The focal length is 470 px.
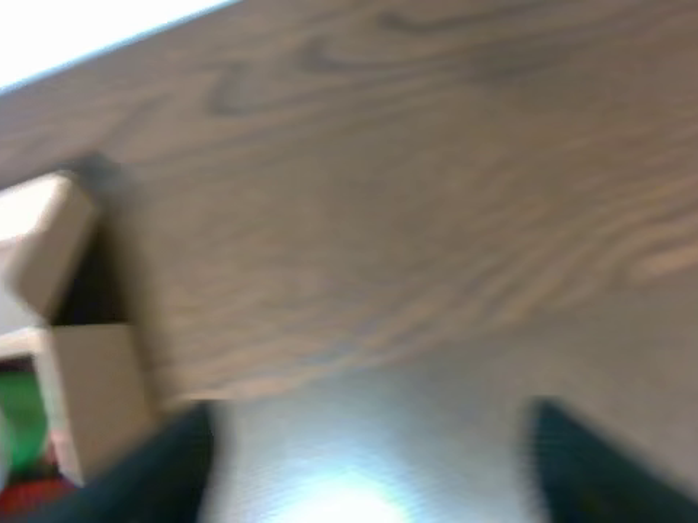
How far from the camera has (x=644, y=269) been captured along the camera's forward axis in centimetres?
35.8

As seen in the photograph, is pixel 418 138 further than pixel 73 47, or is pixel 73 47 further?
pixel 73 47

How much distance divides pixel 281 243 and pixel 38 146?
25.5 centimetres

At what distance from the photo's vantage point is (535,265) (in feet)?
1.22

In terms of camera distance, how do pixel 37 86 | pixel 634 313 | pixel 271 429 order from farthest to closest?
1. pixel 37 86
2. pixel 271 429
3. pixel 634 313

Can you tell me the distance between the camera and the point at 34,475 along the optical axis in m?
0.39

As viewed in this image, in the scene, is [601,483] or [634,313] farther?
[634,313]

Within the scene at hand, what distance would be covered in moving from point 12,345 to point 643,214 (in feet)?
1.55

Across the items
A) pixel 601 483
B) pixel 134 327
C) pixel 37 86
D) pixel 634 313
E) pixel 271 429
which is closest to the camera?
pixel 601 483

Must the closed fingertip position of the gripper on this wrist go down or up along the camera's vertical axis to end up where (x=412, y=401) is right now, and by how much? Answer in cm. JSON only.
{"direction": "down", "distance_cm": 7.8}

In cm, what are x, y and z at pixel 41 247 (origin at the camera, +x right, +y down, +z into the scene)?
(-23.6, -1.1, 37.3)

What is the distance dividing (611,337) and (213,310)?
326 millimetres

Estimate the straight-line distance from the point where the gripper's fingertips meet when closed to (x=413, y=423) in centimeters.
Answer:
30.1

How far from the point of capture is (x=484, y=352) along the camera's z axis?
0.37 metres

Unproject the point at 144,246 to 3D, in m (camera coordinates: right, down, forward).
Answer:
(-0.180, -0.014, 0.427)

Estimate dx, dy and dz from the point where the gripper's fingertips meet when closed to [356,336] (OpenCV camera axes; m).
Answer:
(0.003, 0.027, 0.295)

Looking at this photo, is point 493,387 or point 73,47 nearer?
point 493,387

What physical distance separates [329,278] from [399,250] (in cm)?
6.3

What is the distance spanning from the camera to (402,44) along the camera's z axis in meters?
0.41

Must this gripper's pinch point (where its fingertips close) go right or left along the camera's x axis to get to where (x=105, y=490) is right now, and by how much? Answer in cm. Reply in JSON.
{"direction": "left", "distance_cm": 3.6}

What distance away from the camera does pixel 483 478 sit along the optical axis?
364mm

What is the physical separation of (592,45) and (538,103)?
0.07 metres

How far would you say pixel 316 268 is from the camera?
40.0 centimetres

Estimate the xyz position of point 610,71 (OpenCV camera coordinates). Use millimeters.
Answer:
(216, -157, 375)

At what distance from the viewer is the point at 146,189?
43.1 cm

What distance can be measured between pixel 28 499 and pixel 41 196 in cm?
24.7

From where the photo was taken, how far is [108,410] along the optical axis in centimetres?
36.8
